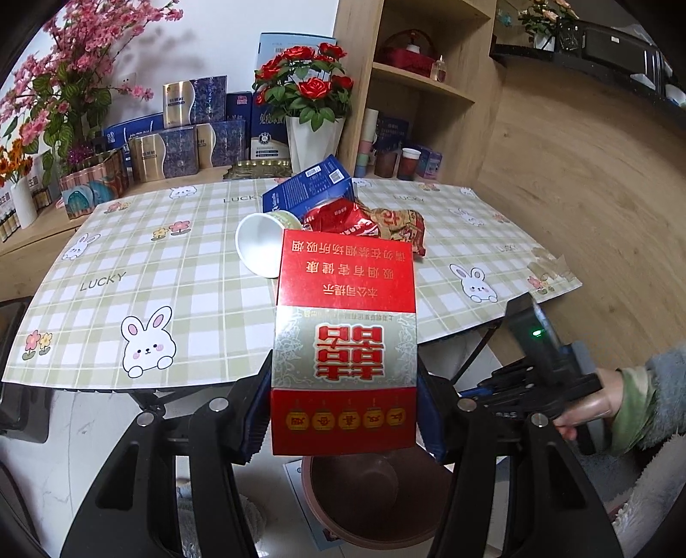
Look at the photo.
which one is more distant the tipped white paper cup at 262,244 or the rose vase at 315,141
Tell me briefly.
The rose vase, I'd say.
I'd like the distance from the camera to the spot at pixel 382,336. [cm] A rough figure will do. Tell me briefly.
Close to 10 cm.
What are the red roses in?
The red roses are in a white vase.
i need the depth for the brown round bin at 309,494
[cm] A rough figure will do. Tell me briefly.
Depth: 26 cm.
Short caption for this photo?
Gripper holding a red and silver box
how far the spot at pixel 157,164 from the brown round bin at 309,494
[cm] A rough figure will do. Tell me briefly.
approx 95 cm
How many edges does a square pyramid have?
A square pyramid has eight edges.
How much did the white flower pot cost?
The photo doesn't show its price, so I can't tell.
